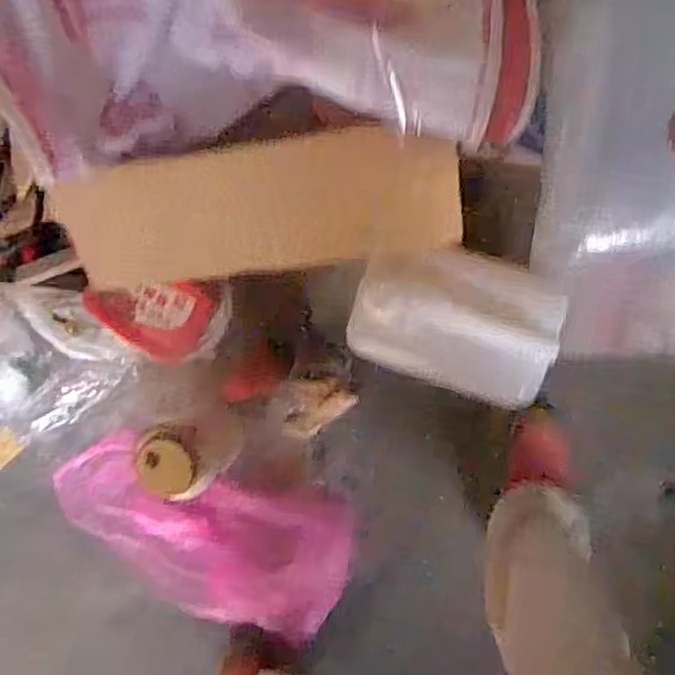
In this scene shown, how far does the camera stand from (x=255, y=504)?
1.08 meters

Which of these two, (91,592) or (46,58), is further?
(91,592)

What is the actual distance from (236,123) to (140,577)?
0.86 meters

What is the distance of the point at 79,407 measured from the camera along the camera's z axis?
1.05 metres

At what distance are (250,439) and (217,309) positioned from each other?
0.24 m

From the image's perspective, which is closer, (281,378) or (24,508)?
(281,378)

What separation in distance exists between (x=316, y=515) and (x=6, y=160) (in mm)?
697

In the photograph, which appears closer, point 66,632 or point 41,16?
point 41,16

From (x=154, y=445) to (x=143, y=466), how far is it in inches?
1.44

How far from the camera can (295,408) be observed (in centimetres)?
106.5

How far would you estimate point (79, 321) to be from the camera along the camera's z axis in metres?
1.10

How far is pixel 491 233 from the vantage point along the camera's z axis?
78.8 cm

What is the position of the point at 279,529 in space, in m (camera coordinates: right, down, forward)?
(-0.096, 0.320, 1.088)

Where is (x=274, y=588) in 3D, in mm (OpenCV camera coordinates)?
(-105, 419, 1090)

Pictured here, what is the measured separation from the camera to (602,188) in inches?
29.07

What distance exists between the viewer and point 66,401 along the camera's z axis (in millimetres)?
1056

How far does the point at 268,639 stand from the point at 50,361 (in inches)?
23.54

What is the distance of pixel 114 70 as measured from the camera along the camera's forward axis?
502 mm

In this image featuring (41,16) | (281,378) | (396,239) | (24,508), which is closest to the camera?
(41,16)

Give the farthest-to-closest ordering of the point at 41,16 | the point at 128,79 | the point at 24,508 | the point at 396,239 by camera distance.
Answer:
the point at 24,508
the point at 396,239
the point at 128,79
the point at 41,16

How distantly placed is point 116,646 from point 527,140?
103.9cm

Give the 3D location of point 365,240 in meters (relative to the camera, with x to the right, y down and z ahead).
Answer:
(0.033, -0.116, 0.779)

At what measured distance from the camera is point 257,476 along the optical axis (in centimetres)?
107.6
